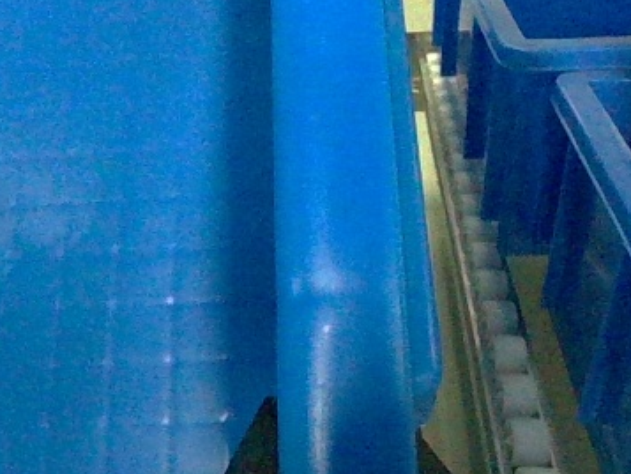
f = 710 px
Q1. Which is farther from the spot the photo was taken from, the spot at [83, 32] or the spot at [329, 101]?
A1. spot at [83, 32]

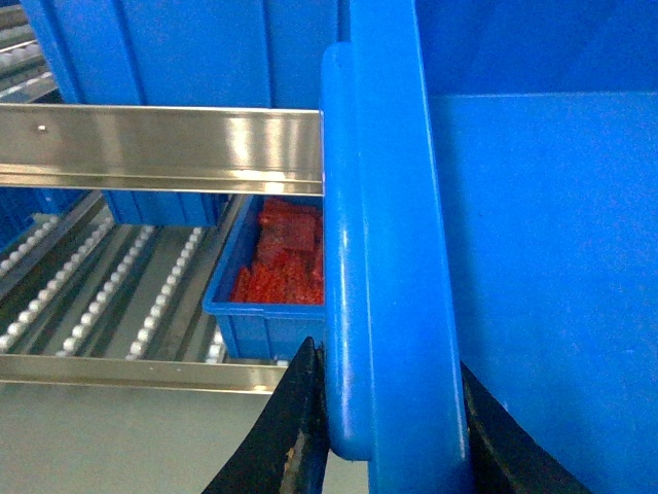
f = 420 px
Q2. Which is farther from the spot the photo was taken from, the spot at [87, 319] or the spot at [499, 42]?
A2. spot at [87, 319]

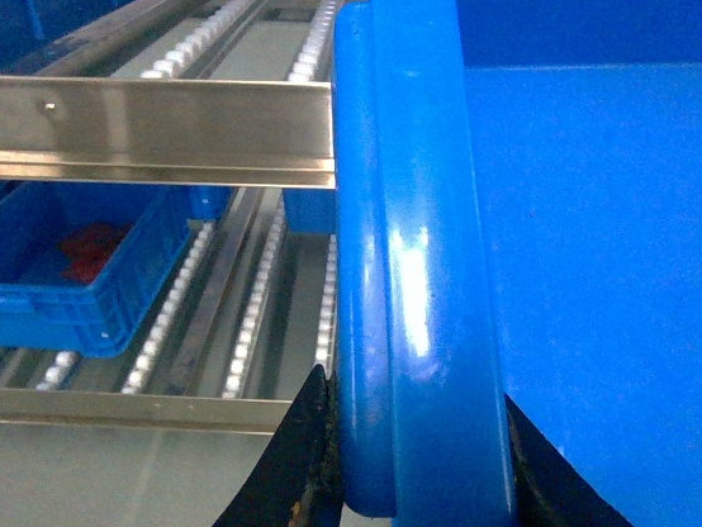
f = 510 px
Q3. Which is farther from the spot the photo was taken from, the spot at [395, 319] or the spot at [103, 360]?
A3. spot at [103, 360]

